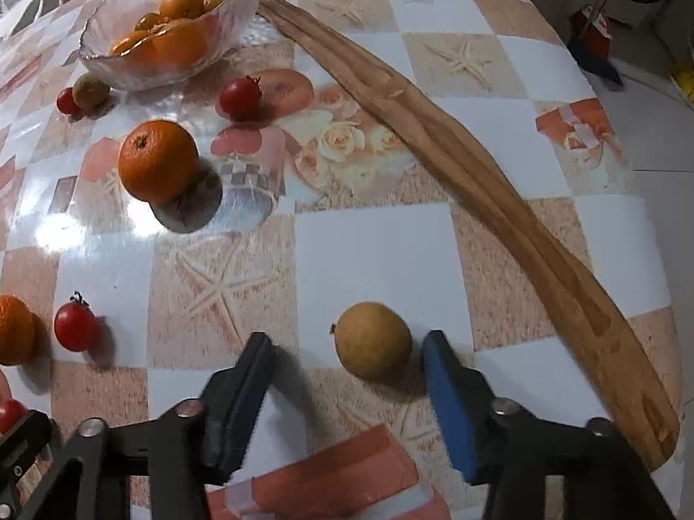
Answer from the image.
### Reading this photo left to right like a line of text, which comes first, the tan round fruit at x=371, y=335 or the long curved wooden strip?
the tan round fruit

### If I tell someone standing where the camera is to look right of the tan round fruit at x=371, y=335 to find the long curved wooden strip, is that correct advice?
yes

